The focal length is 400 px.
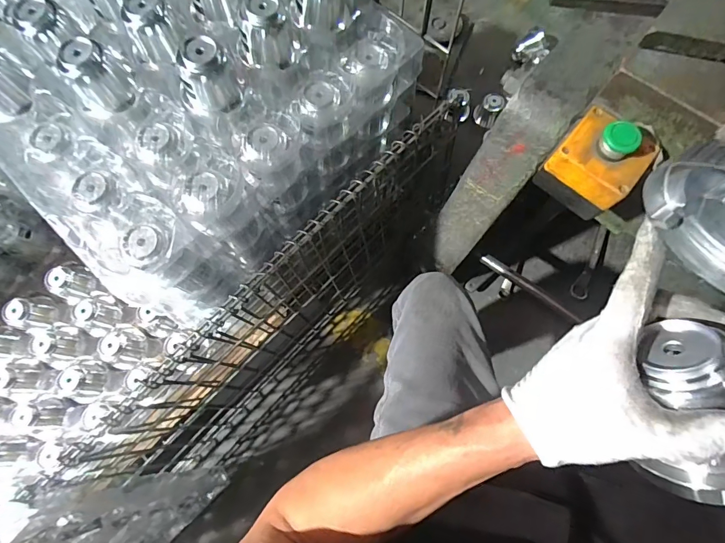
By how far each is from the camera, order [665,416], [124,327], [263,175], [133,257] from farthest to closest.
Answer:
[124,327] → [263,175] → [133,257] → [665,416]

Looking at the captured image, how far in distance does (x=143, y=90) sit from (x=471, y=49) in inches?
42.41

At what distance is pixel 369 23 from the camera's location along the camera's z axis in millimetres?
628

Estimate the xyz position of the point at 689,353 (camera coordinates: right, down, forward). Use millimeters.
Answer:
(190, 48, 233)

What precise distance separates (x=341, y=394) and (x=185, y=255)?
63.0 centimetres

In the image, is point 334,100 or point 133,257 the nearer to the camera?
point 133,257

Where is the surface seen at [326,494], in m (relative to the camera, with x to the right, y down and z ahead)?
(-0.028, 0.176, 0.316)

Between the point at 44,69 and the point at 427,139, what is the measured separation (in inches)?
24.58

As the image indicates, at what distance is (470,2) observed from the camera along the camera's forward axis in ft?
4.393

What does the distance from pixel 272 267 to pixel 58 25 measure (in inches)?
16.78

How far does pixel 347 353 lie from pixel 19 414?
710 mm

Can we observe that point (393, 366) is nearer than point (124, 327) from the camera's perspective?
Yes

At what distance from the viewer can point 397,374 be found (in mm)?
545

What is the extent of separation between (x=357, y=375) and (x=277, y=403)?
0.218m

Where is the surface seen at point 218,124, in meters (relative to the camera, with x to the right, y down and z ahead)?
(-0.197, -0.201, 0.548)

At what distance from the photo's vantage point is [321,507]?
31.2 centimetres

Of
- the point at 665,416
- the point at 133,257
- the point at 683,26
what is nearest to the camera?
the point at 665,416

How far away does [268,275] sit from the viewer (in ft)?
2.032

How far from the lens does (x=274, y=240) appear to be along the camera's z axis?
2.417 feet

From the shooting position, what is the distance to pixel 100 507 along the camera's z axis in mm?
687

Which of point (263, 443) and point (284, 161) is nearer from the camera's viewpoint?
point (284, 161)

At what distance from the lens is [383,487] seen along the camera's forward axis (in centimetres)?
30.2

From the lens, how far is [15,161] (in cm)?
55.3
